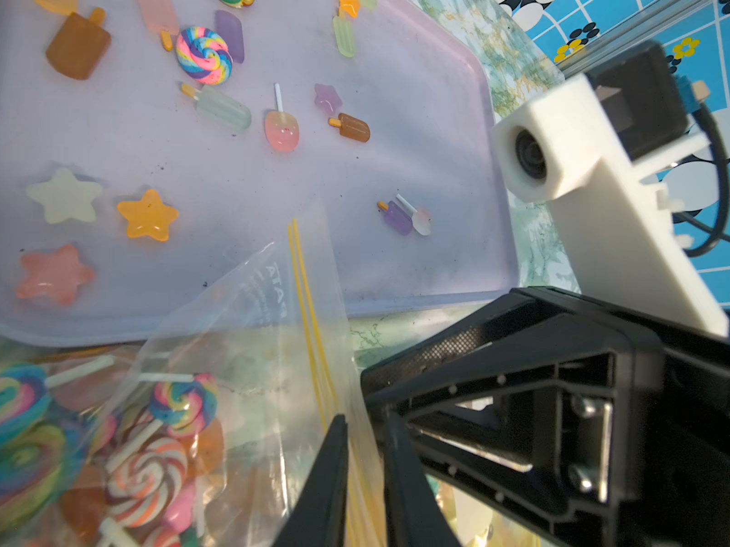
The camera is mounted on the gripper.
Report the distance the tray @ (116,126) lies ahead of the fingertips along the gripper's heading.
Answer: 0.090 metres
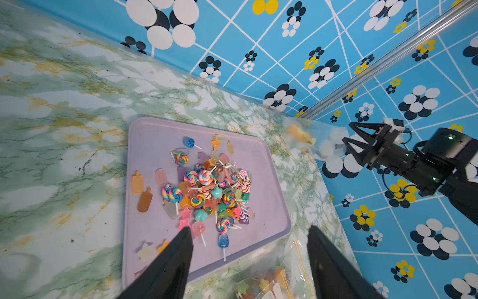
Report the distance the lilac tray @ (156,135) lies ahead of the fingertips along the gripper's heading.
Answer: 0.241 metres
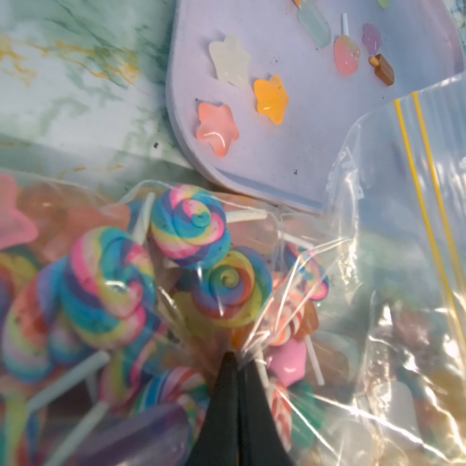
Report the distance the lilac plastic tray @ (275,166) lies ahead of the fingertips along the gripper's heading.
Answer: 0.071 metres
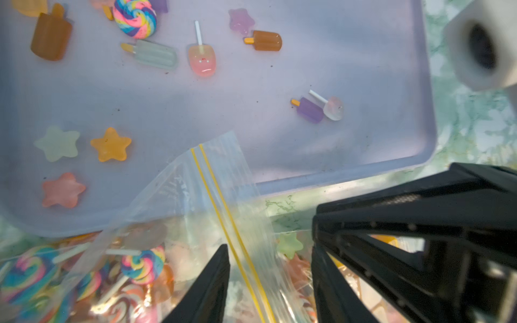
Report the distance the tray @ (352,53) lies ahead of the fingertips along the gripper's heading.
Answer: 0.158 metres
